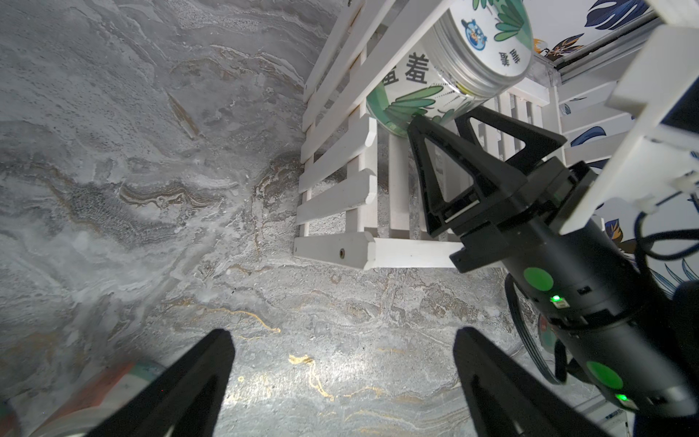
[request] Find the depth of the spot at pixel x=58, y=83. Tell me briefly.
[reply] Looks like 8.7 inches.
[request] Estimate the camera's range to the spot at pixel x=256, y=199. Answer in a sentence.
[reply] I'd say 11.0 inches.
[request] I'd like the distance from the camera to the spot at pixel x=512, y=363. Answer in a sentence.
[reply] That's 2.8 inches.
